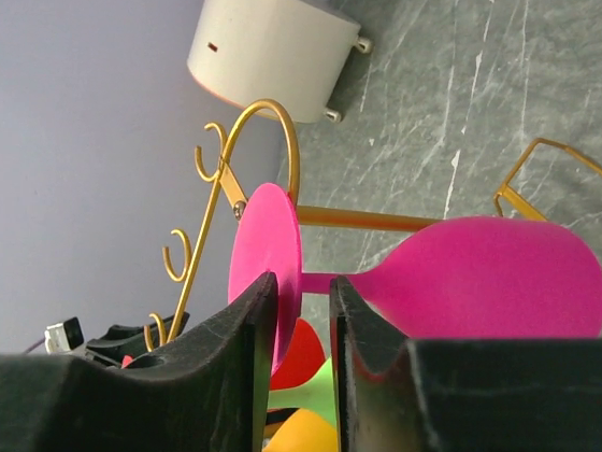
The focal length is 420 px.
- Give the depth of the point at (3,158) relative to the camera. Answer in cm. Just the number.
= 75.5
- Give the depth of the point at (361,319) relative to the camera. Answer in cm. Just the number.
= 9.7
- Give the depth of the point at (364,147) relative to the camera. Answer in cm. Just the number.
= 67.7
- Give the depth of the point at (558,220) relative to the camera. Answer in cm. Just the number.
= 39.2
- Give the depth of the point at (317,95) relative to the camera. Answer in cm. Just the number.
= 67.6
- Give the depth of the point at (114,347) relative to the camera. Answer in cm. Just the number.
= 56.7
